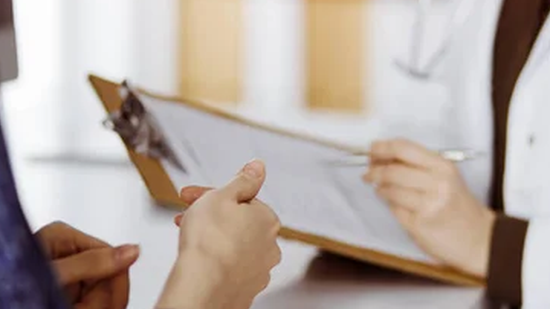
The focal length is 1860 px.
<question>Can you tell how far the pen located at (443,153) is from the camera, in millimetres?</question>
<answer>1550 mm</answer>
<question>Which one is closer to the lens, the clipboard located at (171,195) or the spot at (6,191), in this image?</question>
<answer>The spot at (6,191)</answer>
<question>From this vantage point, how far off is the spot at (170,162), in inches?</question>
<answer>54 in</answer>
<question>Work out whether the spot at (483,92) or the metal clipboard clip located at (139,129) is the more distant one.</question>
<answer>The spot at (483,92)</answer>
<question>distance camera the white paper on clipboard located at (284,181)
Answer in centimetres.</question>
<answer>142 cm</answer>
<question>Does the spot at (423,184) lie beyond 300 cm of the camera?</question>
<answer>No</answer>
